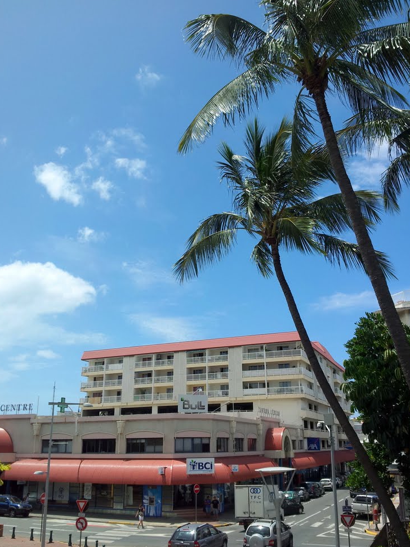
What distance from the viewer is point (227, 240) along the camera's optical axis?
15066 millimetres

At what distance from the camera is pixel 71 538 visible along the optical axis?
89.1 ft

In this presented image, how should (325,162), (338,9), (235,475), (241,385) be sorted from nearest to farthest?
(338,9)
(325,162)
(235,475)
(241,385)

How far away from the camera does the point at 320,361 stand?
2747 inches

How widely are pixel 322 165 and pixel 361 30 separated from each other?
3967 mm

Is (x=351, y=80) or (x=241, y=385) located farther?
(x=241, y=385)

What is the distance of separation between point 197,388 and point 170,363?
5.01m

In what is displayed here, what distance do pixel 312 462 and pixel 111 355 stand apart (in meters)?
30.7

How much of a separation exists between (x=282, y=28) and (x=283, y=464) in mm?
47359

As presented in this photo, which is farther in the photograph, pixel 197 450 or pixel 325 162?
pixel 197 450

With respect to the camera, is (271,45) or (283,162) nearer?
(271,45)

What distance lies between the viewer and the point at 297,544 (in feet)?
82.5

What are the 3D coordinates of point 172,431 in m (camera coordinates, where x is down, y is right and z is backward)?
(12.20, -2.55, -37.52)

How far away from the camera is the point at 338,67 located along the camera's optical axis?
11590 millimetres

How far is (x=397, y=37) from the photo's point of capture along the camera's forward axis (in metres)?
9.89

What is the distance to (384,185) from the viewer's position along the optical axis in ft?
43.9

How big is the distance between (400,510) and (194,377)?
42.9 meters

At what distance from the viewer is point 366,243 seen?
9883 millimetres

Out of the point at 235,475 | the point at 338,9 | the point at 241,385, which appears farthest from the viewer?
the point at 241,385

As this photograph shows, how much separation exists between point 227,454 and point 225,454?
465 mm

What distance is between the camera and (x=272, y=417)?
51.7m

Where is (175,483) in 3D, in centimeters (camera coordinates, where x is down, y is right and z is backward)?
(1486, -205, -3428)

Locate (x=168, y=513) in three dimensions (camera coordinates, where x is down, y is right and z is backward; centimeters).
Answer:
(1754, -270, -3539)
